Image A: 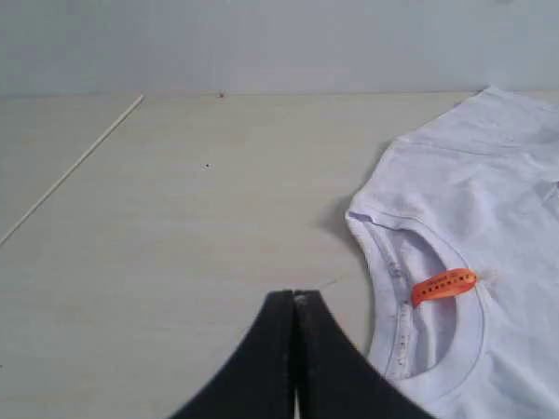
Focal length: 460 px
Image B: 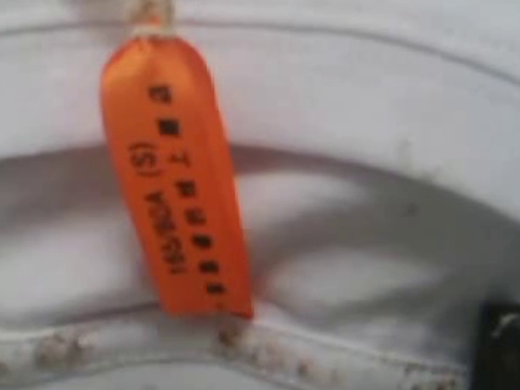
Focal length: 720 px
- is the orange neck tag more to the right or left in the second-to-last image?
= right
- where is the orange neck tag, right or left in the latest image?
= left
